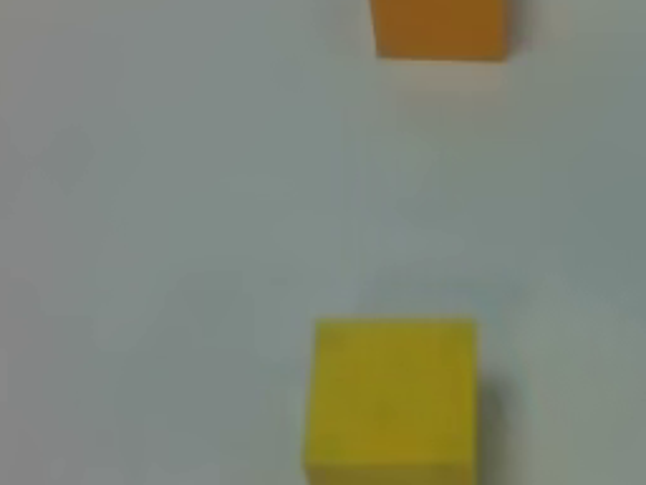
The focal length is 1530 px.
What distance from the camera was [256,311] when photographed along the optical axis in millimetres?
416

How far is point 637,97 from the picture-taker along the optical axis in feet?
1.489

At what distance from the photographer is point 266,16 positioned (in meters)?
0.482

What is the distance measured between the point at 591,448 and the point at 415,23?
0.140 metres

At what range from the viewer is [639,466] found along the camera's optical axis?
0.380 m

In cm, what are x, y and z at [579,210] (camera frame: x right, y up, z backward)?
(7.2, 0.9, -42.9)

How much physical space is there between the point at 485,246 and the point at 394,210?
2.8 cm

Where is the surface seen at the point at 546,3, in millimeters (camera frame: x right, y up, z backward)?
(70, 75, -479)

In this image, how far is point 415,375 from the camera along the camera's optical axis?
35.9cm

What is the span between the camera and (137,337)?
1.356 feet

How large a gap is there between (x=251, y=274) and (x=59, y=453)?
0.070m

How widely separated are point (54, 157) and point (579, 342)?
0.160m

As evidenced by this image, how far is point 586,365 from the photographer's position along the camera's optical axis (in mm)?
399

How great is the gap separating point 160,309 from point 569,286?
4.33 inches

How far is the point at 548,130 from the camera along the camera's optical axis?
0.448 meters

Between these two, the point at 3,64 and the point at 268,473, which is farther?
the point at 3,64

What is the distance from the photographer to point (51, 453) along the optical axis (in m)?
0.394

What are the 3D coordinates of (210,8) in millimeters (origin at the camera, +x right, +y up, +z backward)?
(-35, 73, -485)
